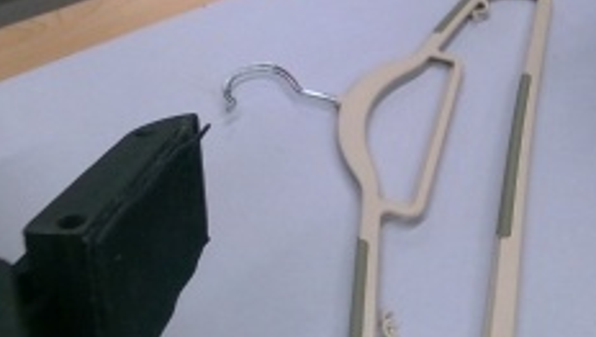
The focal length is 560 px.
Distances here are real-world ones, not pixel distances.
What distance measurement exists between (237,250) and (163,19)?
0.26 meters

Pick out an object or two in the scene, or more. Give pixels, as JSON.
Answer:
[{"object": "hanger", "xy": [430, 178]}]

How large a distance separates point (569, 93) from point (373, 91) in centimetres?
14.3

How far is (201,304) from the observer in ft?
0.95

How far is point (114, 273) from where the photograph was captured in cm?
7.2

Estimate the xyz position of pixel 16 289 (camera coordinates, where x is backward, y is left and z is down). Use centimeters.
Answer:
(-6.8, 3.1, 1.3)

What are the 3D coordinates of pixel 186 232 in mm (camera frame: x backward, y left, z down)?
(-92, 17, 10)

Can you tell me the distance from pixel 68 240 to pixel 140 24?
442 millimetres

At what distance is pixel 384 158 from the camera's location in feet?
1.14

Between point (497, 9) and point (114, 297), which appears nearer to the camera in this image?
point (114, 297)

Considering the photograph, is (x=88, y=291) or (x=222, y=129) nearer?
(x=88, y=291)

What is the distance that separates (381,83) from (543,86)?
12.1 cm

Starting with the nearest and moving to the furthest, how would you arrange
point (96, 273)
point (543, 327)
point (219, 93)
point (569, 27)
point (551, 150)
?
1. point (96, 273)
2. point (543, 327)
3. point (551, 150)
4. point (219, 93)
5. point (569, 27)

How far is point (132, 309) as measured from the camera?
0.252 feet

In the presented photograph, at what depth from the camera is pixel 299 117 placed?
1.227 ft

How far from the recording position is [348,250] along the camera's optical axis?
307mm

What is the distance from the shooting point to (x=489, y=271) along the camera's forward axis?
0.30 metres

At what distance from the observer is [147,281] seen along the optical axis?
80 mm
